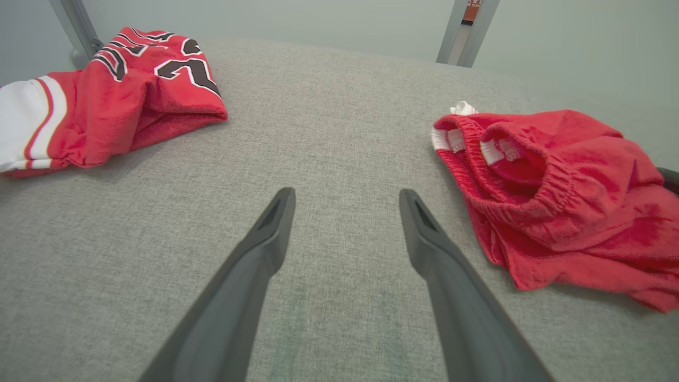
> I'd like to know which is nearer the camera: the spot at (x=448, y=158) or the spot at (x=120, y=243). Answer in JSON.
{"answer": "spot at (x=120, y=243)"}
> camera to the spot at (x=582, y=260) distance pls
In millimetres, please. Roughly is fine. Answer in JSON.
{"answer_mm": 142}
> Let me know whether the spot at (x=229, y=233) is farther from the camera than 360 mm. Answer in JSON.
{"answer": false}
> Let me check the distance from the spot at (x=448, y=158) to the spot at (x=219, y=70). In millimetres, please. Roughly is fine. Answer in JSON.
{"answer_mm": 274}
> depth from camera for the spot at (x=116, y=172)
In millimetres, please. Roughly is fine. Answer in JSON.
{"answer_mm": 184}
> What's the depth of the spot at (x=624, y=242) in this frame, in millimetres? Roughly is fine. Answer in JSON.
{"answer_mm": 143}
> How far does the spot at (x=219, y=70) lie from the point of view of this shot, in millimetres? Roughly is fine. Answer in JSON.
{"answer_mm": 303}
